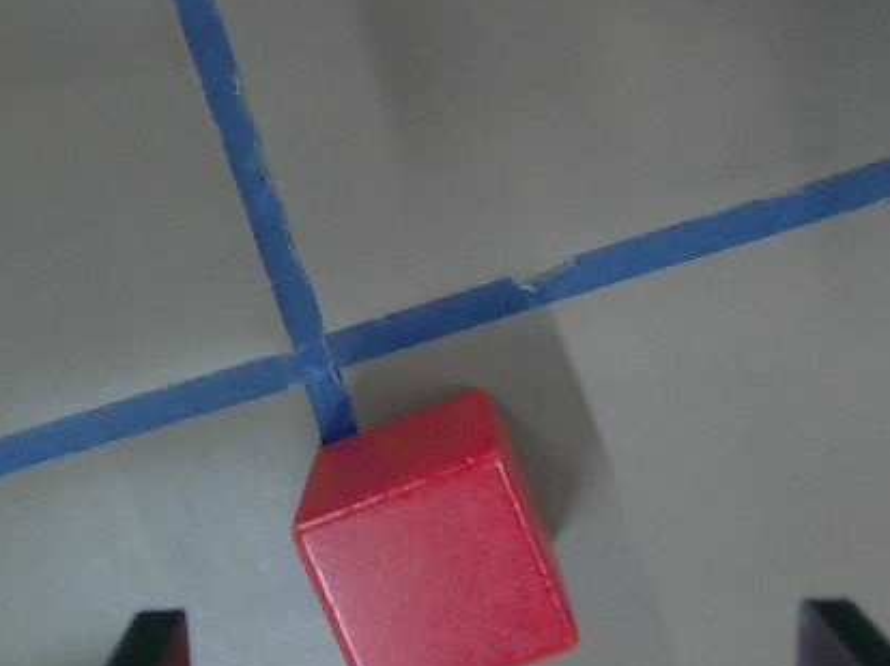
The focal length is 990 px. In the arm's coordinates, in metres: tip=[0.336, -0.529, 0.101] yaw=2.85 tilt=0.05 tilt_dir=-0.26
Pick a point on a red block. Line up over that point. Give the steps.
Red block: pixel (420, 540)
Going straight down, the gripper lands at: (482, 520)
Offset right in the image ≈ -0.012 m
Offset up in the image ≈ -0.004 m
Image right, in the arm's axes = (cos(yaw), sin(yaw)) = (cos(2.85), sin(2.85)) = (-0.958, 0.287)
Image up, in the arm's axes = (-sin(yaw), cos(yaw)) = (-0.287, -0.958)
Move = offset right · image right + offset up · image up = -0.012 · (-0.958, 0.287) + (-0.004) · (-0.287, -0.958) = (0.013, 0.000) m
Target = tip + move = (0.336, -0.529) + (0.013, 0.000) = (0.349, -0.529) m
Length of the move = √(0.013² + 0.000²) = 0.013 m
Lined up before moving (within 0.02 m)? 0.013 < 0.02, so yes
